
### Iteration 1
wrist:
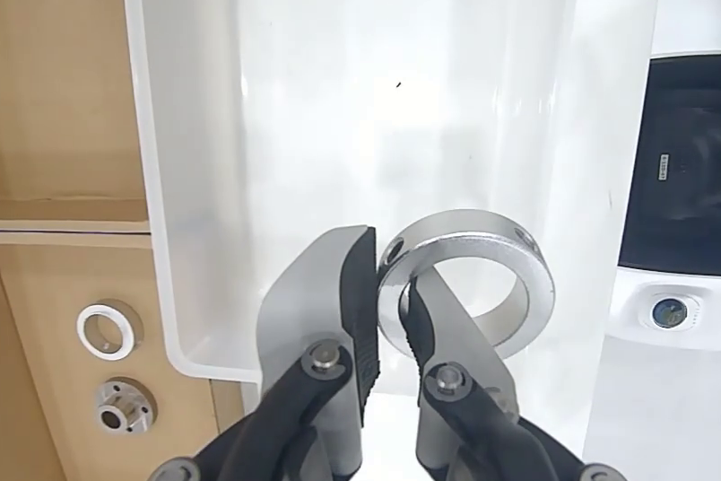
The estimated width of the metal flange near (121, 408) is 48 millimeters.

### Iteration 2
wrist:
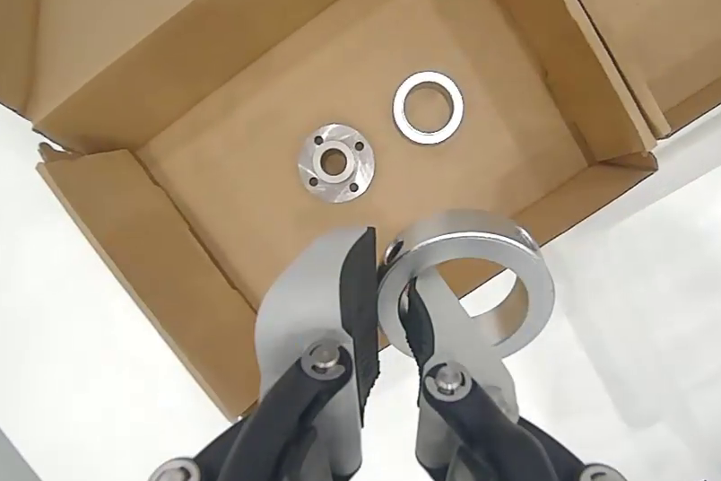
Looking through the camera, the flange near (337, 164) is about 317 millimeters away.
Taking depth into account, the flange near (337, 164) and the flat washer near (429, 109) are 78 millimeters apart.
